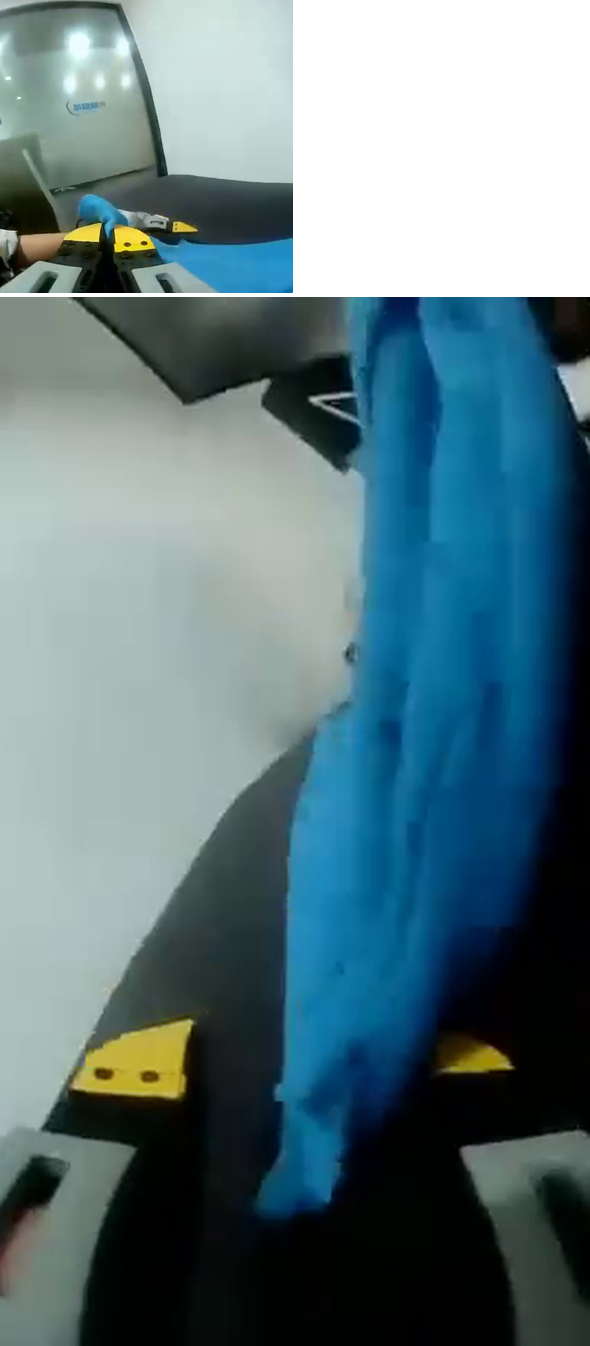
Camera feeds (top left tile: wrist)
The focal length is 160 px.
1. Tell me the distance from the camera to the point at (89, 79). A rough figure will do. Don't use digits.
ninety-three centimetres
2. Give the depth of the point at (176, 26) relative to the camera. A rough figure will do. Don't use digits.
seventy-three centimetres
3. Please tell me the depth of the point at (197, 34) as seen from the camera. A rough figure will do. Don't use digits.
sixty-five centimetres
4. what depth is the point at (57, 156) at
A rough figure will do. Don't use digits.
eighty-two centimetres
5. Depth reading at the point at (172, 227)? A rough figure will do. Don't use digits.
twenty-nine centimetres
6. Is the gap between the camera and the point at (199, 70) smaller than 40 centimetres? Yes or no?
no
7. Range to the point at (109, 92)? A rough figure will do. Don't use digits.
one hundred centimetres
